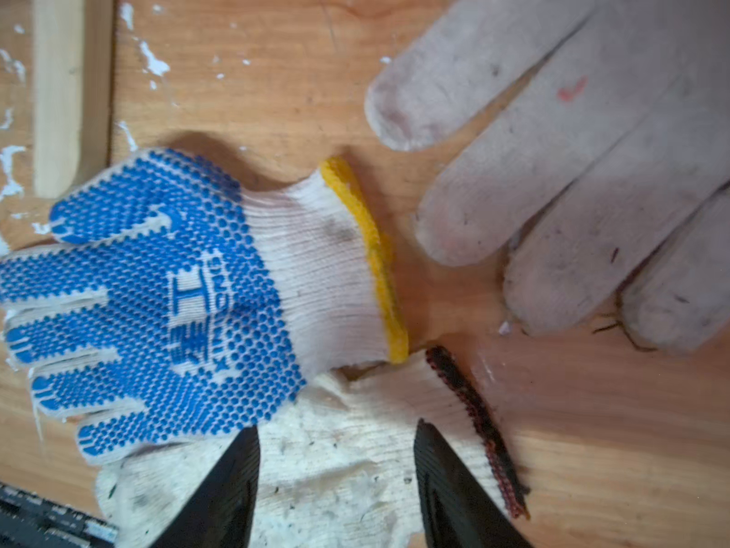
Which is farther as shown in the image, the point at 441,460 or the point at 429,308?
the point at 429,308

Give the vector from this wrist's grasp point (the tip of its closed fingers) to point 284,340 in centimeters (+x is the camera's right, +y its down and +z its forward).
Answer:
(-2.5, -2.3, 2.9)

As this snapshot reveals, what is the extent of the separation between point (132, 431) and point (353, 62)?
19.6 centimetres

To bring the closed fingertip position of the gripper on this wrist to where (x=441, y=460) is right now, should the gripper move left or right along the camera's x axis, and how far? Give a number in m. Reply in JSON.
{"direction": "right", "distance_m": 0.028}

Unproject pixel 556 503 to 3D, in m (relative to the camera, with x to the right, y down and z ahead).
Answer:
(0.074, 0.084, 0.130)

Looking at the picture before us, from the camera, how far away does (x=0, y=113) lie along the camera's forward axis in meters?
0.139

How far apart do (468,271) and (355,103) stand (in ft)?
0.242

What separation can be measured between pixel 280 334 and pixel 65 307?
0.114 m

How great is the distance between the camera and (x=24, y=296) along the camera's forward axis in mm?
138

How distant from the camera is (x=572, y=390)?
0.122m

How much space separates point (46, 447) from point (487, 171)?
27.8 centimetres

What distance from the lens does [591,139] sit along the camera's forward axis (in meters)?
0.104

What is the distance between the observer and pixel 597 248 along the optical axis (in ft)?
0.367

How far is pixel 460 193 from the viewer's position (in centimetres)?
11.1

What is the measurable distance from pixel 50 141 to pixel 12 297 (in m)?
0.078

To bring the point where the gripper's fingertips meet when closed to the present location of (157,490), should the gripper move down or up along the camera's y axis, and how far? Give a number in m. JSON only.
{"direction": "down", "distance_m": 0.054}

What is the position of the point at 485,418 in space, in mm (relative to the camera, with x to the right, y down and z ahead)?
(44, 50, 121)

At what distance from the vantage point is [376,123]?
0.103 metres

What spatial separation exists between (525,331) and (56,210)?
0.671ft

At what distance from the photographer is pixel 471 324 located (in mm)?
124

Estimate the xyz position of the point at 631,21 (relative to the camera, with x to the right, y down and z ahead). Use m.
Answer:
(0.079, -0.070, 0.098)

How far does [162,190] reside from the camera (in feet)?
0.381

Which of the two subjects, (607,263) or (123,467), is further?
(123,467)

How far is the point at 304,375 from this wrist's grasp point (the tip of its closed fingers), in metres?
0.037

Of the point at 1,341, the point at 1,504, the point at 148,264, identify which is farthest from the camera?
the point at 1,504

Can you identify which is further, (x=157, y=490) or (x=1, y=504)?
(x=1, y=504)

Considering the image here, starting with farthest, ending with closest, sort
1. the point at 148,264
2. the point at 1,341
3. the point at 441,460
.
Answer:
the point at 1,341
the point at 148,264
the point at 441,460
